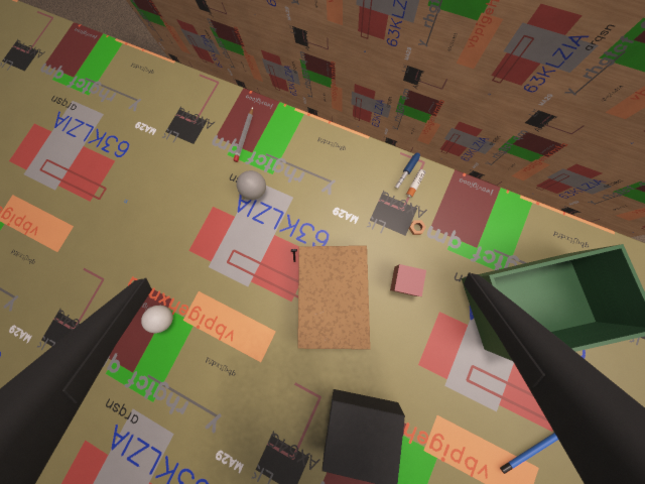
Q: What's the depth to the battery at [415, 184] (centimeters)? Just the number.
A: 40.0
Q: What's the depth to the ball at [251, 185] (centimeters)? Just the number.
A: 38.6
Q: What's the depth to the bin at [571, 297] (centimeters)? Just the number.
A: 36.6
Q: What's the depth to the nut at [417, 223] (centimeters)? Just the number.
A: 39.4
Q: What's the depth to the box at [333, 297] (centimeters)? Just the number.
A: 35.5
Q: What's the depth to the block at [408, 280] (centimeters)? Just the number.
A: 35.3
